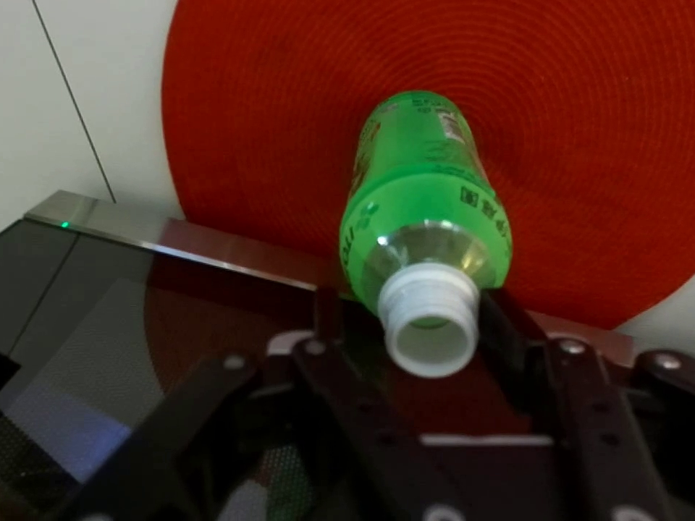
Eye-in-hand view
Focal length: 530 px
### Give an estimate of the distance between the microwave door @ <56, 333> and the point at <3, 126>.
about 0.199 meters

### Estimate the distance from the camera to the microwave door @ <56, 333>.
about 0.240 meters

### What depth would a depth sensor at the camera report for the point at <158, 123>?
about 0.348 meters

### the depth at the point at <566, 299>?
about 0.394 meters

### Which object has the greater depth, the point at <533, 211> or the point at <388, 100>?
the point at <533, 211>

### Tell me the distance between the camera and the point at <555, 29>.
about 0.307 meters

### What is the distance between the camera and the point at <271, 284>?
about 0.313 meters

